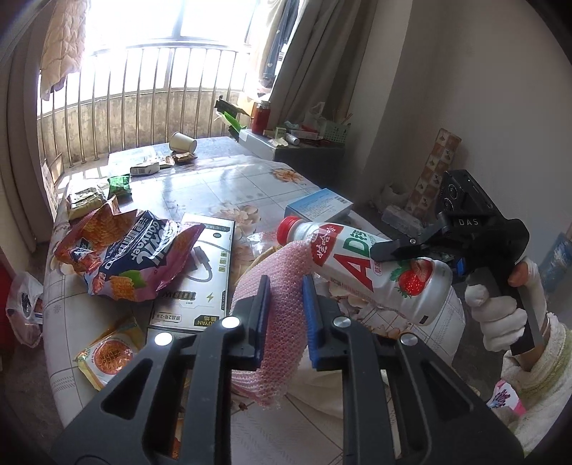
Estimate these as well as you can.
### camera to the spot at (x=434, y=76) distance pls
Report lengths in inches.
46.2 inches

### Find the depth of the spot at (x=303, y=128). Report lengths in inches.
50.9 inches

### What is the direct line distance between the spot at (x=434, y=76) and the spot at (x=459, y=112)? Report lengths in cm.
37.0 centimeters

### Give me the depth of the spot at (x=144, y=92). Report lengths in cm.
138.5 centimeters

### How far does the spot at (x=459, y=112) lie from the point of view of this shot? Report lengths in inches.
44.6 inches

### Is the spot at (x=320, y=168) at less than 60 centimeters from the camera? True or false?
false

